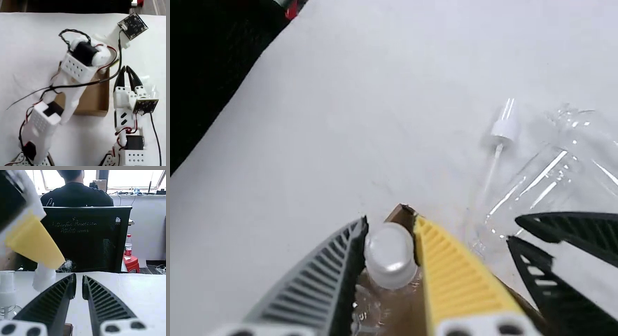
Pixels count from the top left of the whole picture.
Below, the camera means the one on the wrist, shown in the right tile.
Does the gap between the lens and the spot at x=406, y=67 exceed 66 centimeters?
Options: No | Yes
Answer: No
Which one is less deep in the scene, the white worktop @ x=381, y=104 or the capped bottle @ x=391, y=261?
Options: the capped bottle | the white worktop
Answer: the capped bottle
Please tell me the depth of the spot at x=317, y=18 as seen from the camera.
Options: 73 centimeters | 42 centimeters
Answer: 42 centimeters
How far away does the spot at x=367, y=110 sit from the point where this was shot?
Options: 19 centimeters | 67 centimeters | 125 centimeters | 36 centimeters
Answer: 36 centimeters
Is the spot at x=185, y=271 less than 20 centimeters from the camera?
Options: Yes | No
Answer: No
How far back from the lens is the spot at x=606, y=186?
Options: 129 centimeters | 29 centimeters | 61 centimeters | 274 centimeters
Answer: 29 centimeters
Could you estimate how far the spot at x=220, y=243 is from the camera?
Options: 72 centimeters | 34 centimeters
Answer: 34 centimeters
